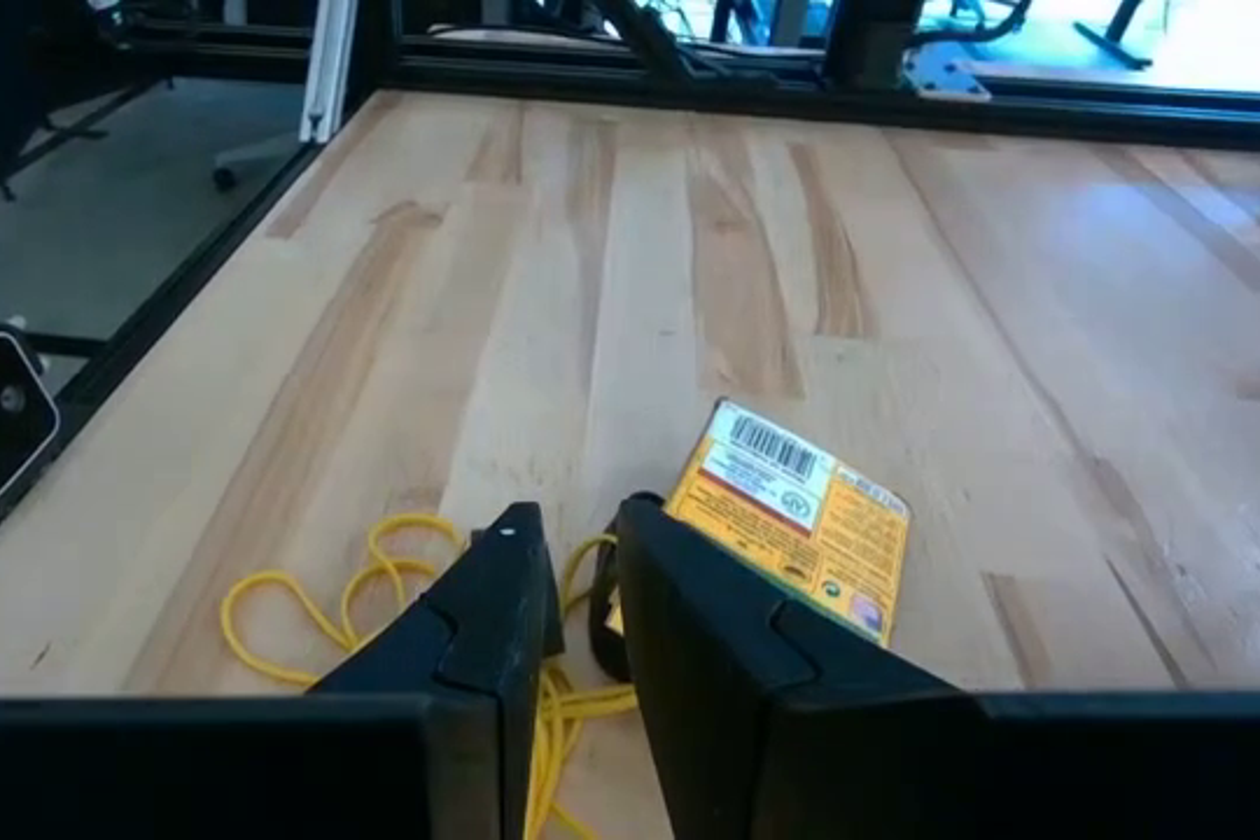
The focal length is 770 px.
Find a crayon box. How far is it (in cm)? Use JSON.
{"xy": [794, 542], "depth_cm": 22.3}
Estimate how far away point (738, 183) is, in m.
0.468
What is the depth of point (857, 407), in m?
0.306
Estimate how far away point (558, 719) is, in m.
0.197
